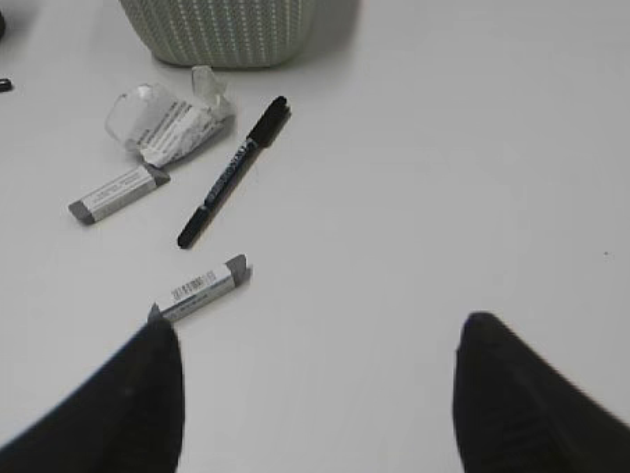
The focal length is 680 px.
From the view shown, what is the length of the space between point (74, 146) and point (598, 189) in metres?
0.351

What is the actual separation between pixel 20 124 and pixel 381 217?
26.9cm

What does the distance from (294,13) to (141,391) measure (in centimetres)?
42.0

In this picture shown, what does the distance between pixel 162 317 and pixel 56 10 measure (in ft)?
1.073

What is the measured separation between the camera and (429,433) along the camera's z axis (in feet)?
1.130

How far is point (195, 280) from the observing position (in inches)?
15.26

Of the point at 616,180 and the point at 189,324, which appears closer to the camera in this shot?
the point at 189,324

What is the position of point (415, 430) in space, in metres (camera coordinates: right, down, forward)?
(0.051, 0.098, 0.346)

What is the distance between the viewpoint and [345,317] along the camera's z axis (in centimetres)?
38.5

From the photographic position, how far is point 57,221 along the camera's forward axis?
43.7cm

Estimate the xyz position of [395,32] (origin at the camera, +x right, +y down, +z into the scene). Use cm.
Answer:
(6.4, -16.1, 53.5)

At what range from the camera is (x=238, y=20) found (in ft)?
1.532

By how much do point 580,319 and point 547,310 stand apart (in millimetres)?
18

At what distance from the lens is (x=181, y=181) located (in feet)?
1.487

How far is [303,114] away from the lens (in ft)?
1.593

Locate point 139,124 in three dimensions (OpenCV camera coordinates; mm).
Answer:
(-114, -73, 448)

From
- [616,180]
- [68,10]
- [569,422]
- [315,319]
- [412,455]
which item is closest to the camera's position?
[569,422]

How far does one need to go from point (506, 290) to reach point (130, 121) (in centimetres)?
26.0

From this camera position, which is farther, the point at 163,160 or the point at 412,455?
the point at 163,160

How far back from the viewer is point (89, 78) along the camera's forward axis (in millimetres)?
518

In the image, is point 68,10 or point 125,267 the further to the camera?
point 68,10

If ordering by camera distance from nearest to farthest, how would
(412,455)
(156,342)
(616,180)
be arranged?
(156,342)
(412,455)
(616,180)

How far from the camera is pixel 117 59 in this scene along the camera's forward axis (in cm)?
53.0
